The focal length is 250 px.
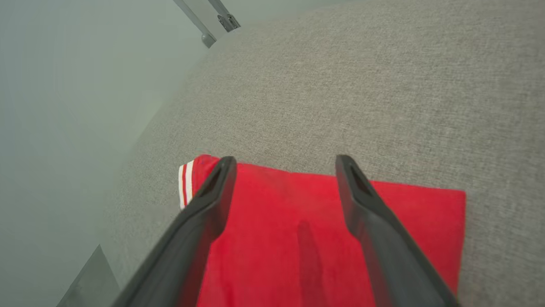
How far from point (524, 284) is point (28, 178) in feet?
3.35

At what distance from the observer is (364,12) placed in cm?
29.0

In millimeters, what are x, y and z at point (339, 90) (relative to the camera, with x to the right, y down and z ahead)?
(64, -60, 238)

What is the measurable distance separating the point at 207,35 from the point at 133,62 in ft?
0.95

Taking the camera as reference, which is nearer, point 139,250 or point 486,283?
point 486,283

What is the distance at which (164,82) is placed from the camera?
0.91 metres

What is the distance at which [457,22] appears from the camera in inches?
8.23

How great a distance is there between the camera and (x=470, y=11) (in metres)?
0.21

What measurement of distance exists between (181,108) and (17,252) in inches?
31.18

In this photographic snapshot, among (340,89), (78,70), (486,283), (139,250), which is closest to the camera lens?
(486,283)

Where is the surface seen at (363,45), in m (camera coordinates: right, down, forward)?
(0.094, -0.112, 0.255)

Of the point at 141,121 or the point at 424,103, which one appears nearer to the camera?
the point at 424,103

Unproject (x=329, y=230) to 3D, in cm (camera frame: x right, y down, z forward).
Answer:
(3.5, 4.6, 15.4)

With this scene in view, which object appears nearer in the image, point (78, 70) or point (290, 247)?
point (290, 247)

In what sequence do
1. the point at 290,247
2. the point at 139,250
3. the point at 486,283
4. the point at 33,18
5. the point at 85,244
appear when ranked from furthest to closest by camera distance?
the point at 85,244, the point at 33,18, the point at 139,250, the point at 290,247, the point at 486,283

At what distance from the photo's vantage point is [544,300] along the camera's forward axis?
0.11 metres

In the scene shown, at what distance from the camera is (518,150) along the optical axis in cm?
13.8

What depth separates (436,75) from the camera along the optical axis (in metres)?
0.19

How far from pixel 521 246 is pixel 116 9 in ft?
3.27

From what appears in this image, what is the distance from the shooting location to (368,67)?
0.23m

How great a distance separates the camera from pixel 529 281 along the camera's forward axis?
0.11 meters

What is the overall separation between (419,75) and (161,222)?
0.31 metres

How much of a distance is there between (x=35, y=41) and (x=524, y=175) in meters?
0.98
